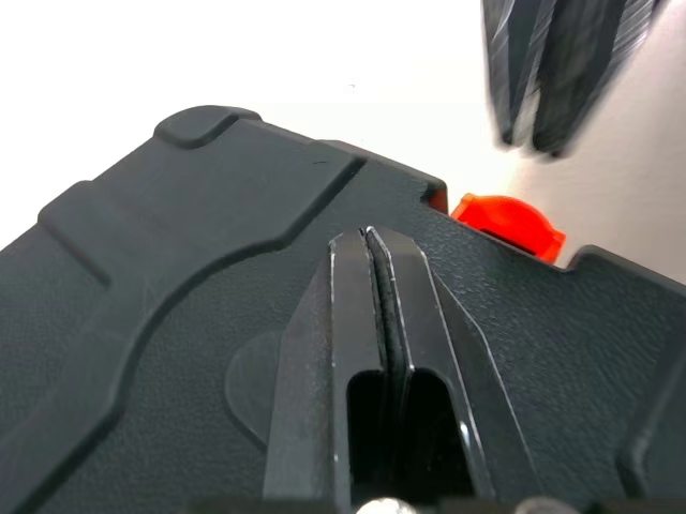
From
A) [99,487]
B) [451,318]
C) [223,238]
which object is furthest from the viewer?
[223,238]

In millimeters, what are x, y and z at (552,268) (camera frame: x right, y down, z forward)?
(56, 3, 113)

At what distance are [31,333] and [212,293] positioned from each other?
2.39 inches

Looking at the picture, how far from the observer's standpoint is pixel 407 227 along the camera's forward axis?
0.13 meters

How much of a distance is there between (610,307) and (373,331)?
3.08 inches

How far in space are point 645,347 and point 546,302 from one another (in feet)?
0.08

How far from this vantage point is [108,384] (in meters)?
0.11

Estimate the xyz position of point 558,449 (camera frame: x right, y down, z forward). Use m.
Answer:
(0.046, 0.041, 0.089)

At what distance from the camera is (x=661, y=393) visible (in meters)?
0.10

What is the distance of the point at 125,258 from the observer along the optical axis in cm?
14.0

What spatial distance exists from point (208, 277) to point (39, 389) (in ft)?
0.18

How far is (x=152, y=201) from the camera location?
0.16 m

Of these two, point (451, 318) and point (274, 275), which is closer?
point (451, 318)

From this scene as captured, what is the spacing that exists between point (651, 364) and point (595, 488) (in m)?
0.03

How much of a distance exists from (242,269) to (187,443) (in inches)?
1.98

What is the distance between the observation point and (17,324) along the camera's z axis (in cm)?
13.5

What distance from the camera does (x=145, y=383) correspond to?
4.22 inches

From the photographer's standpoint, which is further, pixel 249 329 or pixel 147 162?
pixel 147 162

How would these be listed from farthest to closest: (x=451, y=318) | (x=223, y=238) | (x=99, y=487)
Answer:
(x=223, y=238) → (x=99, y=487) → (x=451, y=318)

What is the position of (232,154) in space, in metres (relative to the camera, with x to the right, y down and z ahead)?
(-0.044, -0.040, 0.168)

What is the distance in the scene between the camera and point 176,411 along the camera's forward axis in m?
0.10

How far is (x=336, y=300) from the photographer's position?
0.07 m
